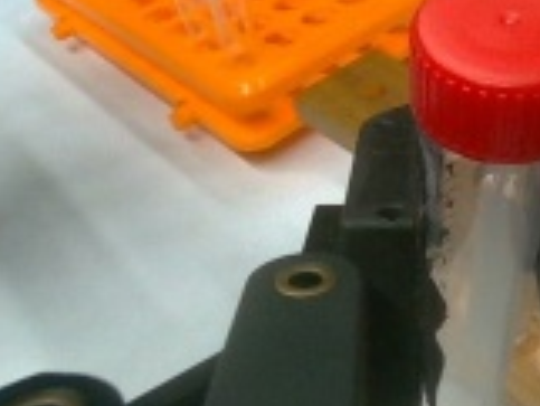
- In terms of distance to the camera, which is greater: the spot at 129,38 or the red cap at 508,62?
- the spot at 129,38
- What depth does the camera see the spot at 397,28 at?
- 13.6 inches
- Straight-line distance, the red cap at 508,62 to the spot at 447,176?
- 0.7 inches
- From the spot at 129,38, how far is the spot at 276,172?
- 4.1 inches
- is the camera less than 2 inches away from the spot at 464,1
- nope
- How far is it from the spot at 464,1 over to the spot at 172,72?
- 11.3 inches
